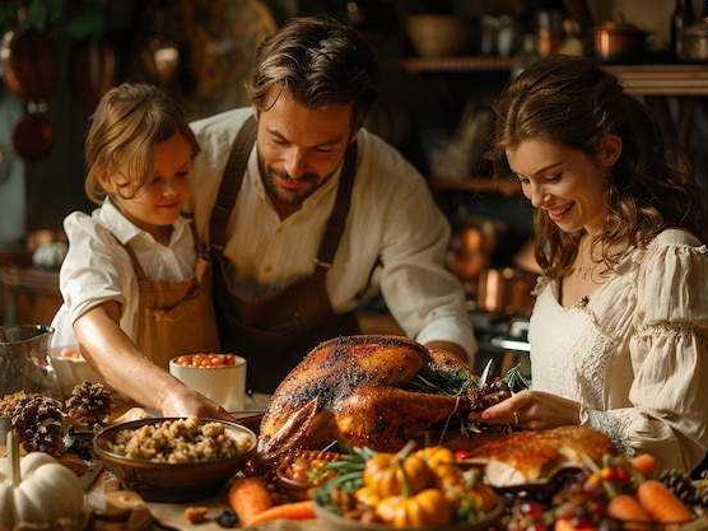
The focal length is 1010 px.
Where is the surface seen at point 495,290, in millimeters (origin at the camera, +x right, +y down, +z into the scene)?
(627, 112, 4484)

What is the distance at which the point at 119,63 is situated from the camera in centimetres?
494

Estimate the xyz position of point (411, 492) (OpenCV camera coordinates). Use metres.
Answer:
(0.09, 0.35, 1.57)

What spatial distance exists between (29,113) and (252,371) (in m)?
2.28

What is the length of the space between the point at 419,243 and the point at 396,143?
2.09 m

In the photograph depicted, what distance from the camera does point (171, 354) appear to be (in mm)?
2765

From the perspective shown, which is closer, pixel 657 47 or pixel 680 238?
pixel 680 238

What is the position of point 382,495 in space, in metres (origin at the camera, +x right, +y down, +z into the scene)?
(0.04, 0.36, 1.58)

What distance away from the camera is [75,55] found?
4.89 metres

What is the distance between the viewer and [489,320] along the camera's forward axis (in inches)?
163

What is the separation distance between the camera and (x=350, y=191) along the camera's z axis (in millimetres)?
2996

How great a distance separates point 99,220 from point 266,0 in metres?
2.29

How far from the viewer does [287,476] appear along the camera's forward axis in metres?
1.79

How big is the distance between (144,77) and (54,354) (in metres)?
2.57

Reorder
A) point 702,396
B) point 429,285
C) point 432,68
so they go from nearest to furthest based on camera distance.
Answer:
point 702,396, point 429,285, point 432,68

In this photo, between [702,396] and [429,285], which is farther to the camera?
[429,285]

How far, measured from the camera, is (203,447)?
71.6 inches

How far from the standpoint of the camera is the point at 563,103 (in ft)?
7.11

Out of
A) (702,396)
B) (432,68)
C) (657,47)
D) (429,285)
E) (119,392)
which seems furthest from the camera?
(432,68)

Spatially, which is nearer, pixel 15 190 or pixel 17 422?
pixel 17 422

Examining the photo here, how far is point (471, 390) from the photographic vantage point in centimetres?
197

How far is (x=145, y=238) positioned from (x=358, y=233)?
0.66m

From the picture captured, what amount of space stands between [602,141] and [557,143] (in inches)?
4.5
